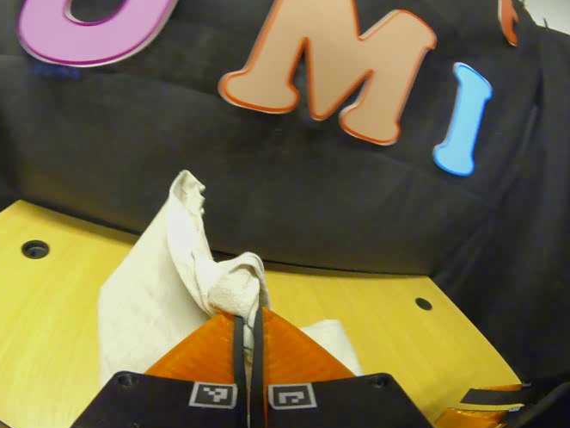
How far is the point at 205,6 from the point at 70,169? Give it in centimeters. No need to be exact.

Roughly 34cm

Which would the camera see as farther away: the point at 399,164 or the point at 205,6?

The point at 399,164

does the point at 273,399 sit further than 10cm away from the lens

Nope

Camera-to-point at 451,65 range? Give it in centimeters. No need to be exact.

Roughly 35cm

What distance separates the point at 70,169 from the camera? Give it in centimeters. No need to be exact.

Roughly 33cm

